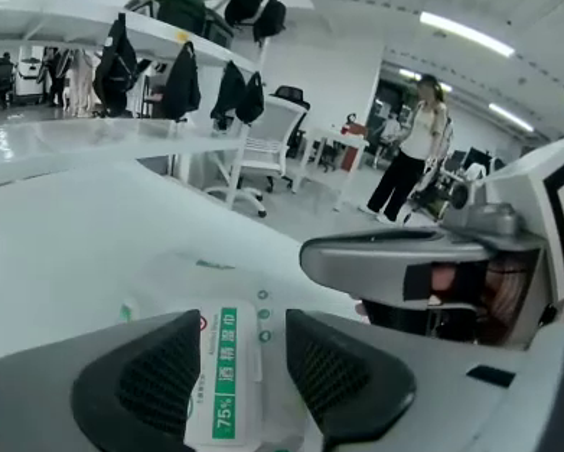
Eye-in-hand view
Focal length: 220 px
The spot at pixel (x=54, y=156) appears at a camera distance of 351 millimeters.
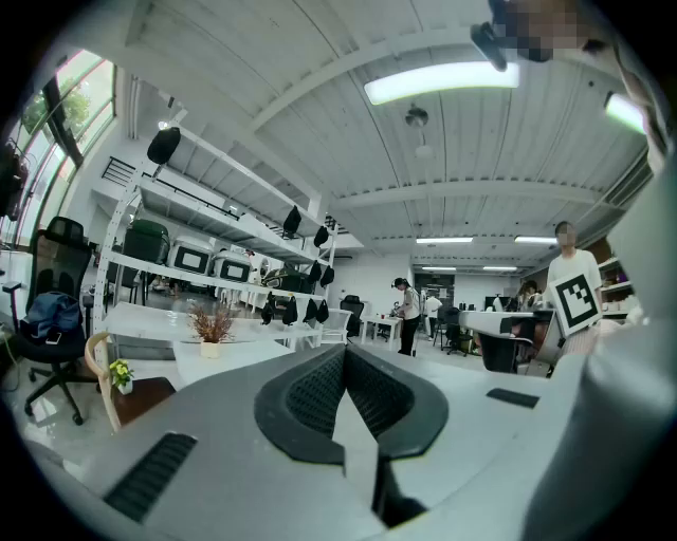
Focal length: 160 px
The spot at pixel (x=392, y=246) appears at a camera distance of 4922 millimeters.
